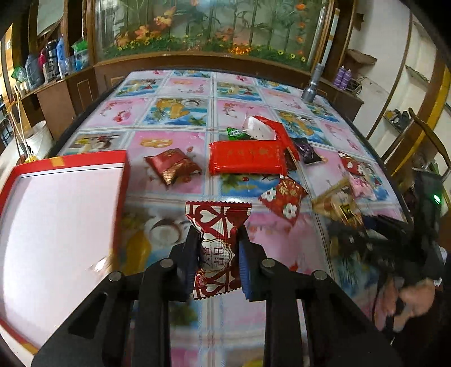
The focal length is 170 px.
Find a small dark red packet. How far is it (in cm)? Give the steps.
Pixel: (173, 165)
Opposite edges: (167, 149), (178, 179)
Apparent span = √((178 − 167)² + (179 − 149)²) = 32 px
True span ≈ 3.9 cm
Distance = focal length × true span ÷ apparent span = 170 × 3.9 ÷ 32 = 20.7 cm
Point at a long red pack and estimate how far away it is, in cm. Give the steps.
Pixel: (247, 157)
Opposite edges: (210, 157), (284, 158)
Apparent span = √((284 − 210)² + (158 − 157)²) = 74 px
True span ≈ 9.9 cm
Distance = focal length × true span ÷ apparent span = 170 × 9.9 ÷ 74 = 22.7 cm
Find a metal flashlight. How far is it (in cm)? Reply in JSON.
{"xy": [311, 85], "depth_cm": 45.3}
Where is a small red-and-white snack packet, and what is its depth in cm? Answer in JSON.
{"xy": [217, 226], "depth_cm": 10.2}
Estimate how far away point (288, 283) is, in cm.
6.0
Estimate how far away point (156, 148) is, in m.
0.252
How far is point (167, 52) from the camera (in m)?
0.931
